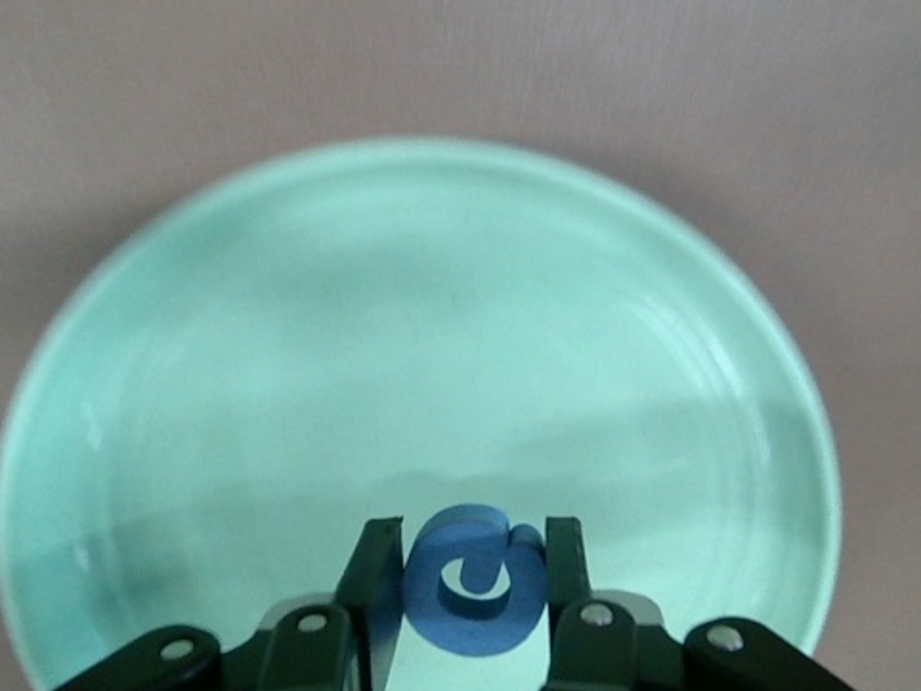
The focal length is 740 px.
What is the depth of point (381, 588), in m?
0.136
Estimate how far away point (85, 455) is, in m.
0.175
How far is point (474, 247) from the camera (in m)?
0.179
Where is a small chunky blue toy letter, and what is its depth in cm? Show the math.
Pixel: (471, 579)
Opposite edges: (460, 655), (493, 508)
Apparent span = √((493 - 460)² + (655 - 508)²) = 151 px
Actual span ≈ 3.0 cm
Depth = focal length · actual span / apparent span = 740 · 3.0 / 151 = 14.7 cm
